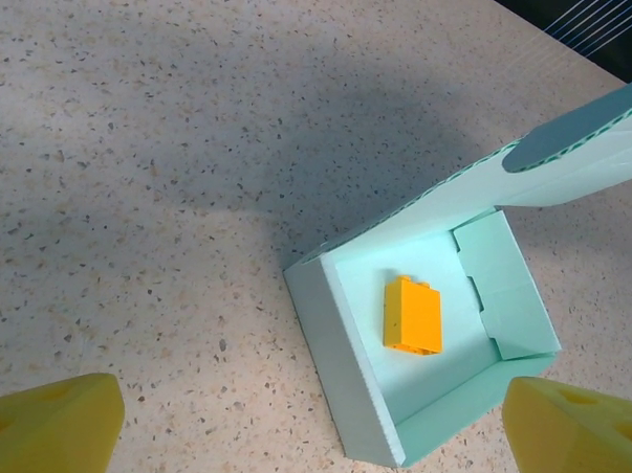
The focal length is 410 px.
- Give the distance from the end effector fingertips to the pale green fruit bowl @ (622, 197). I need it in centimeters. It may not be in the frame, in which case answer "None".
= None
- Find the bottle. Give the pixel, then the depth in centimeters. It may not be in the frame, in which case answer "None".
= None
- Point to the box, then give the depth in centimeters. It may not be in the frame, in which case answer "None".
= (340, 359), 19.0 cm
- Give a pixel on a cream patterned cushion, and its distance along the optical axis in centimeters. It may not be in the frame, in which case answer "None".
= None
